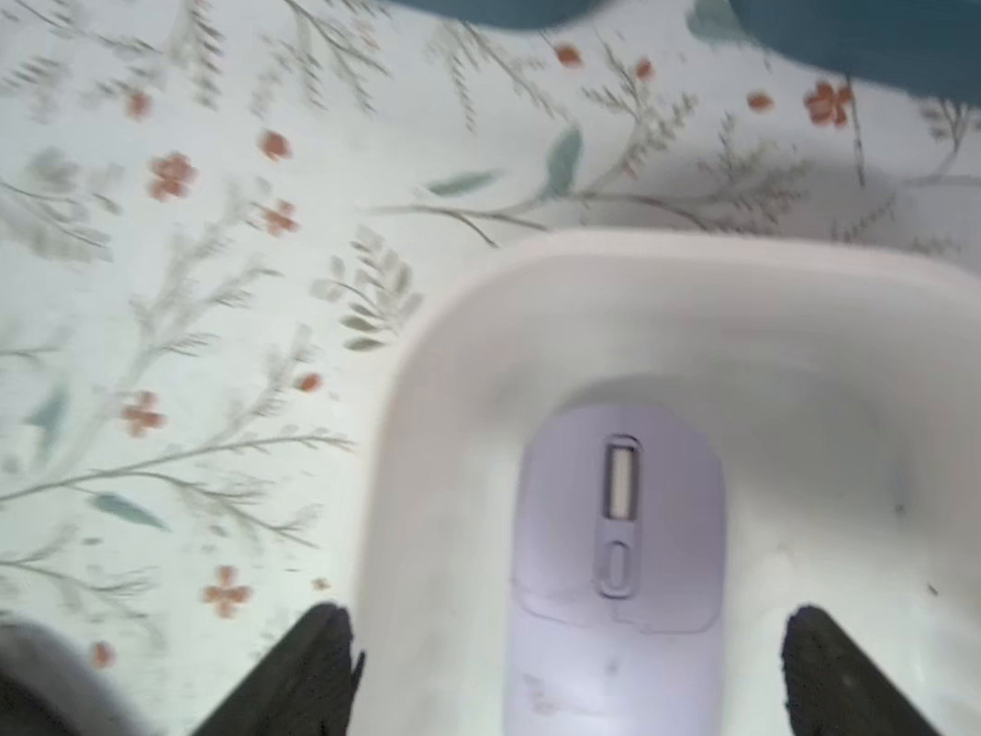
**Question:** Is the white tray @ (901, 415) left or right of the gripper, and by how much?
(A) 10cm left (B) 10cm right
**Answer:** (B)

**Question:** what's the forward distance to the white tray from the fingertips along the gripper's axis
(A) 10cm (B) 17cm
**Answer:** (A)

